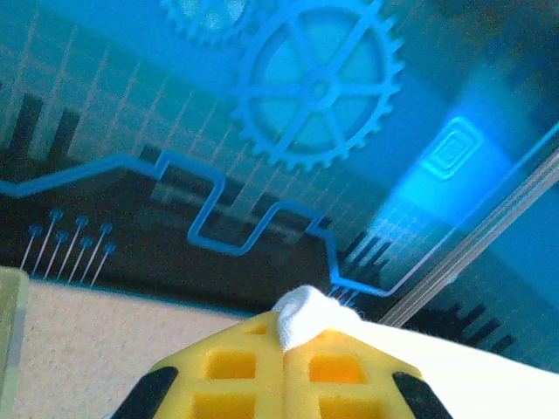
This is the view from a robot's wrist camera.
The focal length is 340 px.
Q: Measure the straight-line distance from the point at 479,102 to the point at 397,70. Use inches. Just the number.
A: 8
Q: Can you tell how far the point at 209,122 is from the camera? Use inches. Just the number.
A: 20
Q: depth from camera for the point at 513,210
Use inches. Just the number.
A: 32
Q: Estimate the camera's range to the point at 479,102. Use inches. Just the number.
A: 25
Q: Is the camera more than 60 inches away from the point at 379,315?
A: no
